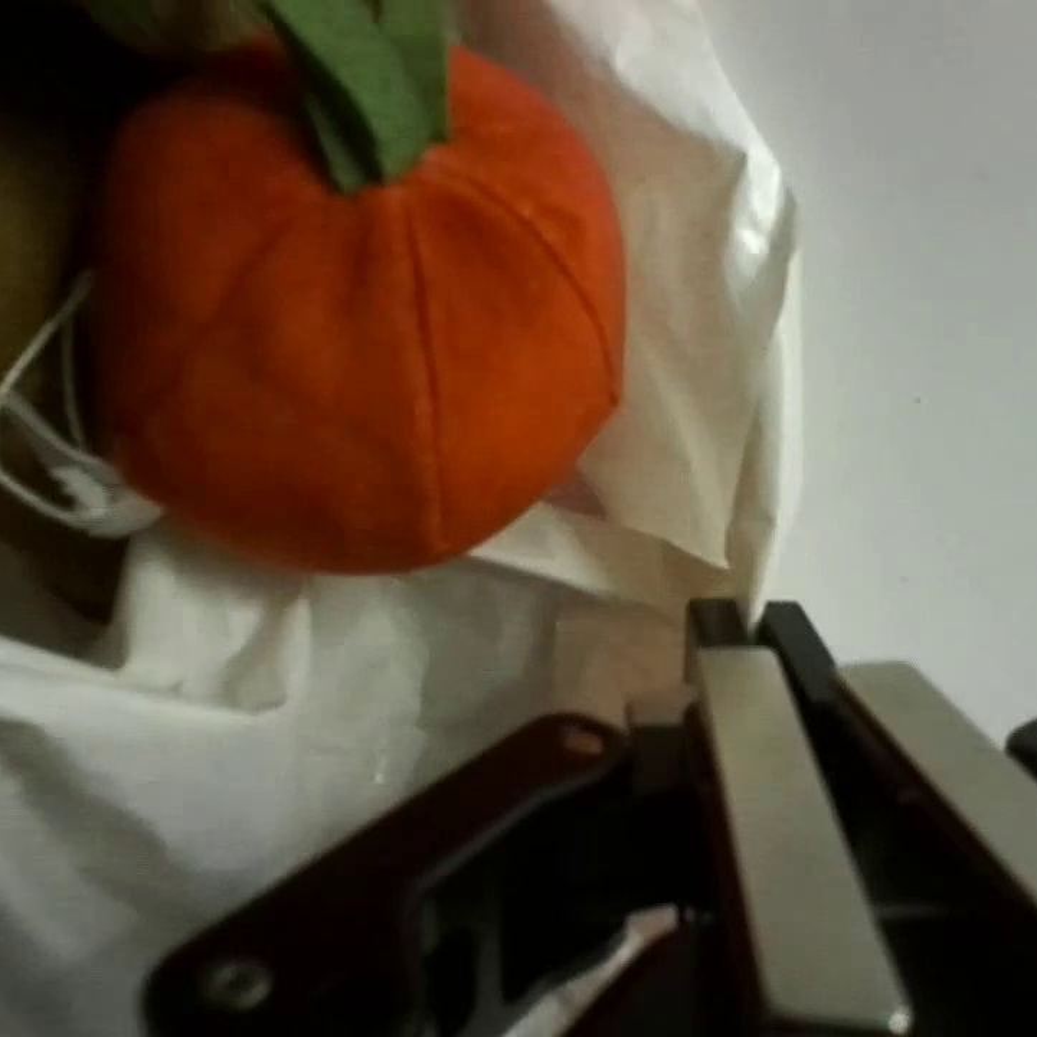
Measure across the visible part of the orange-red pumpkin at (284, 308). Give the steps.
True span ~ 7.2 cm
Opposite edges: (91, 307), (624, 311)
Span in pixels = sqrt((624 - 91)**2 + (311 - 307)**2) = 533 px
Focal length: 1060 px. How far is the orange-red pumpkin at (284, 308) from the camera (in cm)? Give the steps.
Distance from the camera = focal length * true span / span in pixels = 1060 * 7.2 / 533 = 14.3 cm
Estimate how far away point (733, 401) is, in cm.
15.1
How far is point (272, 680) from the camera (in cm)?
16.2
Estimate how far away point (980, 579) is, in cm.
19.5
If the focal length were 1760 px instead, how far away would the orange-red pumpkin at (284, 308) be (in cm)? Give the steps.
Distance from the camera = focal length * true span / span in pixels = 1760 * 7.2 / 533 = 23.8 cm
